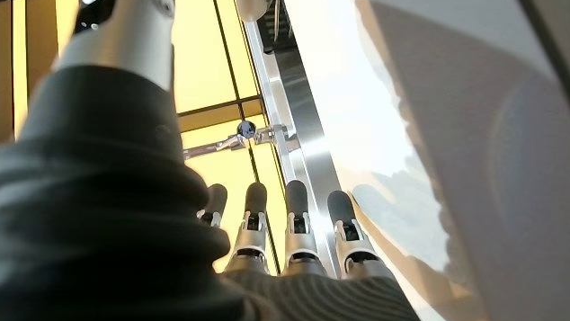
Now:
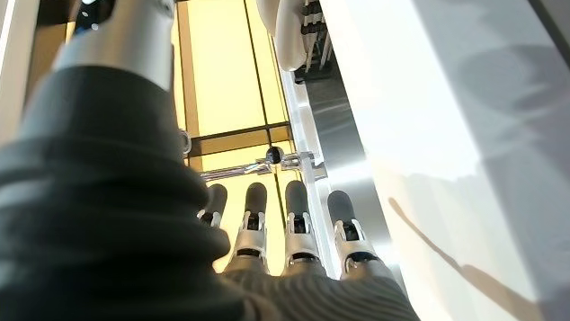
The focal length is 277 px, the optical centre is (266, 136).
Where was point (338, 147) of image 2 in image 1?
[310, 117]
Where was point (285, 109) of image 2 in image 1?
[256, 81]
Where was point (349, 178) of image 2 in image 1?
[323, 149]
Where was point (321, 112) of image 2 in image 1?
[291, 84]
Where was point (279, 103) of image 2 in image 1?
[250, 76]
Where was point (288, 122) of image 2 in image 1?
[260, 95]
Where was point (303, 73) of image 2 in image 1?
[272, 42]
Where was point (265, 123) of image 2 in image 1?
[237, 97]
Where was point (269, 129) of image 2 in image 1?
[241, 104]
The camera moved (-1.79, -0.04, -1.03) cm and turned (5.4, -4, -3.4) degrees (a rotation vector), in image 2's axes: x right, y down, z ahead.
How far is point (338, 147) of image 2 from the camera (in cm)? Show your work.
In image 1: (310, 117)
Lens distortion: small
Corrected for the turn = (310, 117) rotated by (-5.4, 4, 3.4) degrees = (330, 146)
Shift in x = 330 - 338 = -8 px, too small to triangulate
Estimated depth ≈ 58.8 cm
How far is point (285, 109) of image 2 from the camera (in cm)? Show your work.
In image 1: (256, 81)
Lens distortion: small
Corrected for the turn = (256, 81) rotated by (-5.4, 4, 3.4) degrees = (278, 108)
Shift in x = 278 - 285 = -7 px, too small to triangulate
Estimated depth ≈ 75.6 cm
